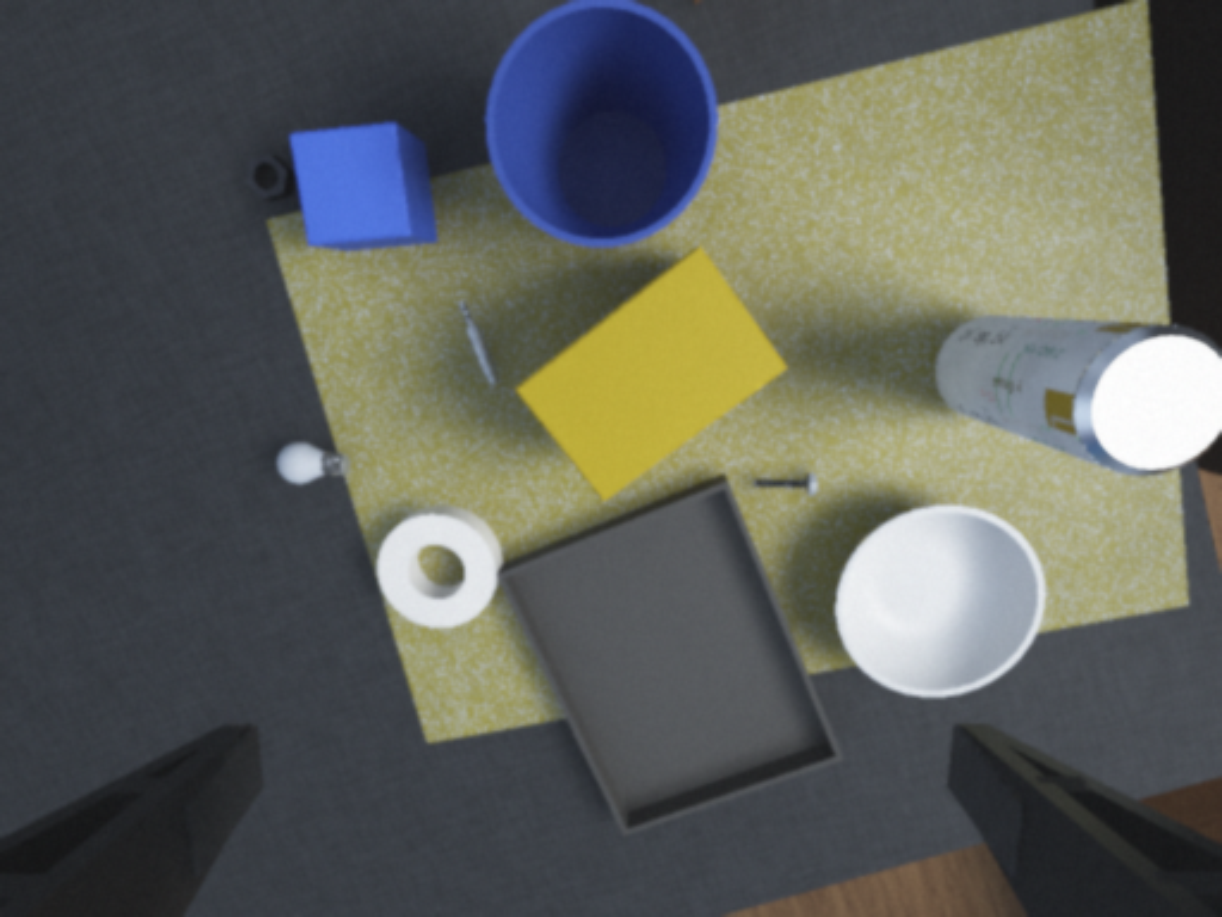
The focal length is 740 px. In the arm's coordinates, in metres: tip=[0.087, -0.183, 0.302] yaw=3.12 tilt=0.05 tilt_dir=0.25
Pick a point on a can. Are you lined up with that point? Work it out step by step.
Can: pixel (1089, 388)
Where the gripper would land: (629, 457)
Error right in the image ≈ 0.158 m
Error up in the image ≈ 0.036 m
Image right, in the arm's axes = (cos(yaw), sin(yaw)) = (cos(3.12), sin(3.12)) = (-1.000, 0.022)
Image up, in the arm's axes = (-sin(yaw), cos(yaw)) = (-0.022, -1.000)
Move = error right × image right + error up × image up = 0.158 × (-1.000, 0.022) + 0.036 × (-0.022, -1.000) = (-0.159, -0.033) m
New position = tip + move = (0.087, -0.183) + (-0.159, -0.033) = (-0.072, -0.216) m
Length of the move = √((-0.159)² + (-0.033)²) = 0.162 m
Lined up (within 0.02 m)? 0.162 ≥ 0.02, so no
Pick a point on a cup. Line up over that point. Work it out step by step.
Cup: pixel (602, 122)
Where the gripper would land: (629, 457)
Error right in the image ≈ -0.016 m
Error up in the image ≈ 0.150 m
Image right, in the arm's axes = (cos(yaw), sin(yaw)) = (cos(3.12), sin(3.12)) = (-1.000, 0.022)
Image up, in the arm's axes = (-sin(yaw), cos(yaw)) = (-0.022, -1.000)
Move = error right × image right + error up × image up = -0.016 × (-1.000, 0.022) + 0.150 × (-0.022, -1.000) = (0.013, -0.150) m
New position = tip + move = (0.087, -0.183) + (0.013, -0.150) = (0.100, -0.333) m
Length of the move = √(0.013² + (-0.150)²) = 0.151 m
Lined up to begin with (within 0.02 m)? 0.151 ≥ 0.02, so no
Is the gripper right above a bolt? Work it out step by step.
Bolt: pixel (791, 483)
Where the gripper would land: (629, 457)
Error right in the image ≈ 0.085 m
Error up in the image ≈ -0.030 m
Image right, in the arm's axes = (cos(yaw), sin(yaw)) = (cos(3.12), sin(3.12)) = (-1.000, 0.022)
Image up, in the arm's axes = (-sin(yaw), cos(yaw)) = (-0.022, -1.000)
Move = error right × image right + error up × image up = 0.085 × (-1.000, 0.022) + (-0.030) × (-0.022, -1.000) = (-0.084, 0.032) m
New position = tip + move = (0.087, -0.183) + (-0.084, 0.032) = (0.003, -0.151) m
Length of the move = √((-0.084)² + 0.032²) = 0.090 m
Lined up (within 0.02 m)? 0.090 ≥ 0.02, so no
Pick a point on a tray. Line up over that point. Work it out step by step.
Tray: pixel (671, 657)
Where the gripper would land: (629, 457)
Error right in the image ≈ 0.024 m
Error up in the image ≈ -0.136 m
Image right, in the arm's axes = (cos(yaw), sin(yaw)) = (cos(3.12), sin(3.12)) = (-1.000, 0.022)
Image up, in the arm's axes = (-sin(yaw), cos(yaw)) = (-0.022, -1.000)
Move = error right × image right + error up × image up = 0.024 × (-1.000, 0.022) + (-0.136) × (-0.022, -1.000) = (-0.021, 0.137) m
New position = tip + move = (0.087, -0.183) + (-0.021, 0.137) = (0.066, -0.046) m
Length of the move = √((-0.021)² + 0.137²) = 0.139 m
Lined up to begin with (within 0.02 m)? 0.139 ≥ 0.02, so no
